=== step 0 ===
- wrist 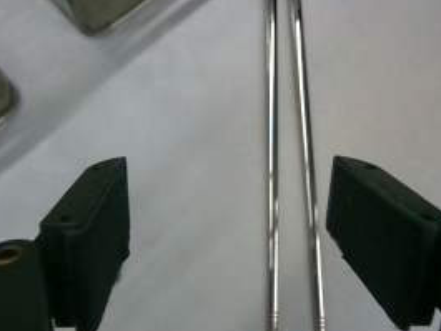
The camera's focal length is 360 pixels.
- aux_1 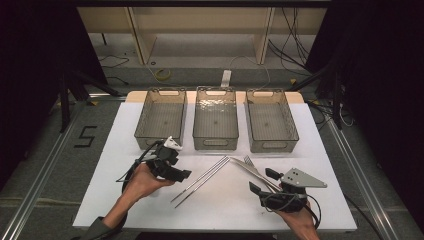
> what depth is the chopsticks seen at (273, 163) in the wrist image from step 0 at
18.6 cm.
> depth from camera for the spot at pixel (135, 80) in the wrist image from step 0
18.9 cm.
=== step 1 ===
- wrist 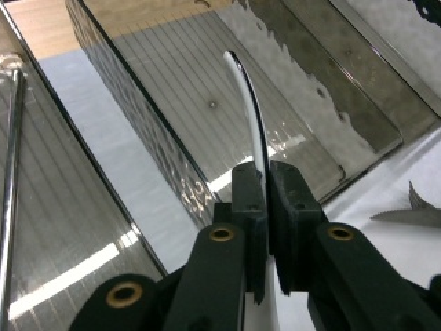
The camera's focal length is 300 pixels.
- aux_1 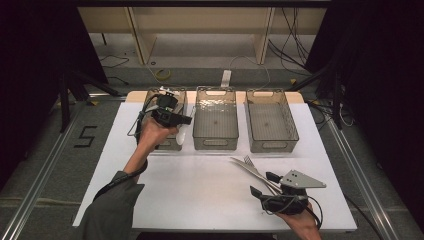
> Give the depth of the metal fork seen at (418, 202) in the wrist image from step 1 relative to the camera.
28.5 cm.
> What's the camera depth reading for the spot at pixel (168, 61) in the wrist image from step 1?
29.8 cm.
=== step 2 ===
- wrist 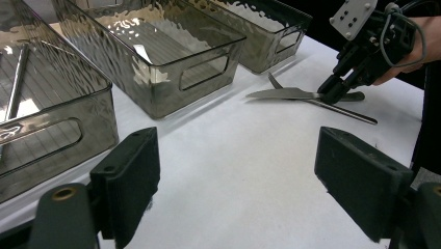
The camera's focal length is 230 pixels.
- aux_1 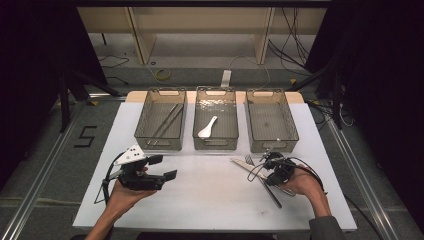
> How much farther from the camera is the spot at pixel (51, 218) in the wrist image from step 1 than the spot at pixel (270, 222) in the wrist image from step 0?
4.1 cm.
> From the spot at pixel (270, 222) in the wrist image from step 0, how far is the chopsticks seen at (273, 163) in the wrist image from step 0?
3.0 cm.
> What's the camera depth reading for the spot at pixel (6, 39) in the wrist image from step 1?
25.7 cm.
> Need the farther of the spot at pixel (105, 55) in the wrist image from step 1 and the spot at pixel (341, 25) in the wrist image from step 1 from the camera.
The spot at pixel (341, 25) in the wrist image from step 1.
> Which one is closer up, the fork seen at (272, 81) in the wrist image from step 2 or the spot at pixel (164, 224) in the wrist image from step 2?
The spot at pixel (164, 224) in the wrist image from step 2.
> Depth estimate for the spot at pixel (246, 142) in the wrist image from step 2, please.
27.8 cm.
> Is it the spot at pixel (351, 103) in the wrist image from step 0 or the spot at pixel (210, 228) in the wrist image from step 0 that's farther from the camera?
The spot at pixel (351, 103) in the wrist image from step 0.
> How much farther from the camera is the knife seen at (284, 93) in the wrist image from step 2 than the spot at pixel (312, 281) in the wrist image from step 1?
27.5 cm.
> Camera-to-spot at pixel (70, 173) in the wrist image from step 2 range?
20.7 cm.
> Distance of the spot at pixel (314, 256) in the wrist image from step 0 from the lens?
17.6 cm.
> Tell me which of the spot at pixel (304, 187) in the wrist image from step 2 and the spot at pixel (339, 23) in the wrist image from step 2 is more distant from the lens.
The spot at pixel (339, 23) in the wrist image from step 2.
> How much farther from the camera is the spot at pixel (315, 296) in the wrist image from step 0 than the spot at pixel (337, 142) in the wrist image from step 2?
8.5 cm.
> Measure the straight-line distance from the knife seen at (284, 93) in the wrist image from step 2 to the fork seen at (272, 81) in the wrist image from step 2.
3.4 cm.
